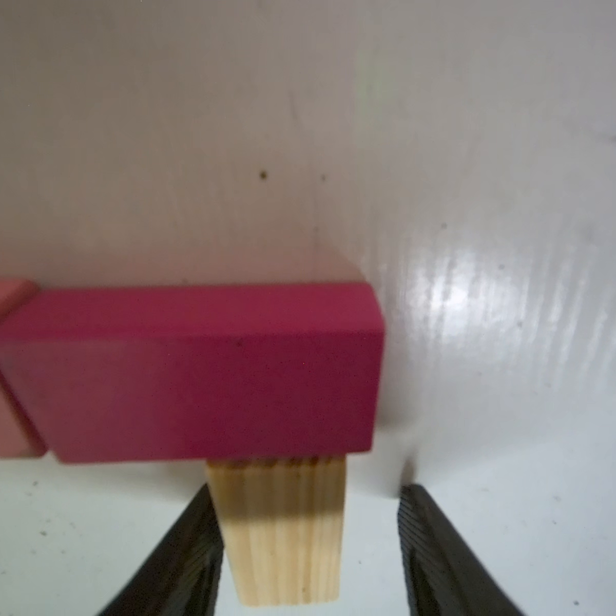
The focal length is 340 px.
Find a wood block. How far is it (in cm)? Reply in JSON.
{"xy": [276, 499], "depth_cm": 7.3}
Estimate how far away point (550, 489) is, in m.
0.10
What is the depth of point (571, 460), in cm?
9.4
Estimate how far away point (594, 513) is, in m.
0.11
